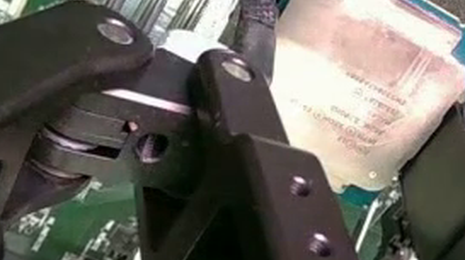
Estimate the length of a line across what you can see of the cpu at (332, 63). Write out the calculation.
Real size ~ 4.2 cm
Edges: (274, 28), (435, 127)
Apparent size = sqrt((435 - 274)**2 + (127 - 28)**2) = 189 px
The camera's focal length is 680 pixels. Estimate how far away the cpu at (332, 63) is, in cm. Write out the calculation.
Depth = focal length * real size / apparent size = 680 * 4.2 / 189 = 15.1 cm
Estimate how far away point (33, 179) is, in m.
0.100
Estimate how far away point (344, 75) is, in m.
0.143
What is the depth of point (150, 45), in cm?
10.9
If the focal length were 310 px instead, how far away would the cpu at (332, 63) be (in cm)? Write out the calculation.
Depth = focal length * real size / apparent size = 310 * 4.2 / 189 = 6.9 cm
